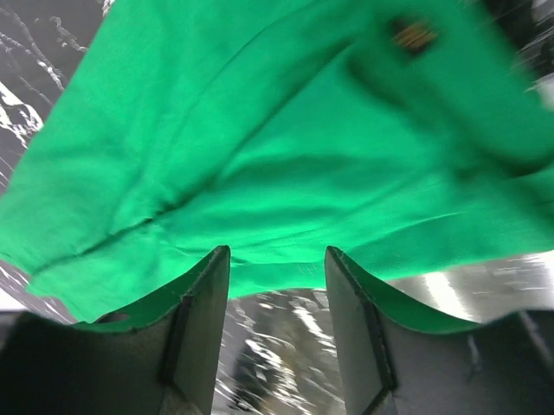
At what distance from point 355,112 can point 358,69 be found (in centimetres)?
1.8

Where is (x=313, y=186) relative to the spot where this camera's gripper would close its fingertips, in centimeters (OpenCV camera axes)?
(2.0, -3.3, 3.4)

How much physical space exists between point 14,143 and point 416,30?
1.095ft

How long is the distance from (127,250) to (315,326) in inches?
7.60

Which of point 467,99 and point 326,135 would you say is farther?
point 326,135

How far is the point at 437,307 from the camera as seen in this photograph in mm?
232

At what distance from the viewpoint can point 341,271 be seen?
0.12 metres

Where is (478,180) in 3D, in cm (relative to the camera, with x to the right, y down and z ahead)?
(8.7, -1.4, 14.8)

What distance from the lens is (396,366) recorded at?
61 mm

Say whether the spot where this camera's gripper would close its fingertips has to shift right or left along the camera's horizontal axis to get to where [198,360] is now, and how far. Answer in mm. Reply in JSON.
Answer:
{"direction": "left", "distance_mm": 21}

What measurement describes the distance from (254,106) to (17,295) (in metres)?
0.68

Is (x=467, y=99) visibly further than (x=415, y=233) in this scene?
No

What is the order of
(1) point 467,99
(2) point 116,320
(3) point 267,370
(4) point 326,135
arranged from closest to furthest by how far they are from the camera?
(2) point 116,320 < (1) point 467,99 < (4) point 326,135 < (3) point 267,370

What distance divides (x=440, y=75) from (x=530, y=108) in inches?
1.50

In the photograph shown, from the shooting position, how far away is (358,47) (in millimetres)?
140

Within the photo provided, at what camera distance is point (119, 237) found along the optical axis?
1.038 ft

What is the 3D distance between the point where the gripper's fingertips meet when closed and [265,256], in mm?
79

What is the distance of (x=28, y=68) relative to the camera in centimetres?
23.2

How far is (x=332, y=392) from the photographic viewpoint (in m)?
0.38

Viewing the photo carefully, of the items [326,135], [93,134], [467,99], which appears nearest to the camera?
[467,99]

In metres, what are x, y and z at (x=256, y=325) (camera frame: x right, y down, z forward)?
(-0.024, 0.117, 0.346)

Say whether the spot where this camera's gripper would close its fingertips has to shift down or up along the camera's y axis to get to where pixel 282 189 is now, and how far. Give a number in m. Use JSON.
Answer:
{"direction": "up", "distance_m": 0.031}

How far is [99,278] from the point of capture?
1.327ft

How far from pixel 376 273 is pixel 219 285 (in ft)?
0.33

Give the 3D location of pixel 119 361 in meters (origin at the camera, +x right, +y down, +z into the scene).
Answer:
(-0.024, 0.022, 0.050)

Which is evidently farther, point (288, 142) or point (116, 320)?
point (288, 142)

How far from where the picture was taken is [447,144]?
147mm
